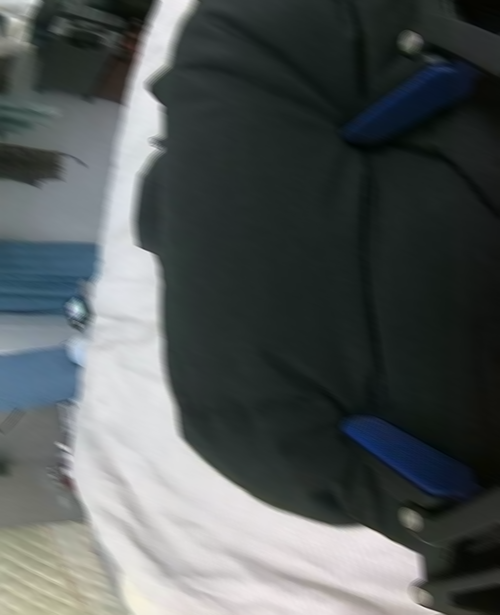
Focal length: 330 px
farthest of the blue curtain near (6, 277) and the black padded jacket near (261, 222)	blue curtain
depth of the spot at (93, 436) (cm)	52.8
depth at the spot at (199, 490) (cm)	30.8
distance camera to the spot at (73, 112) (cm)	157.1
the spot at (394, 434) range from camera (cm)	9.7
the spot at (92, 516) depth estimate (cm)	39.8
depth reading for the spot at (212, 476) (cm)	29.5
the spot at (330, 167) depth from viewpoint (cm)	10.5
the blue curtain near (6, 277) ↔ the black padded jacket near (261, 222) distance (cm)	183.4
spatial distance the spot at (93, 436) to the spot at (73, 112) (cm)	198.0
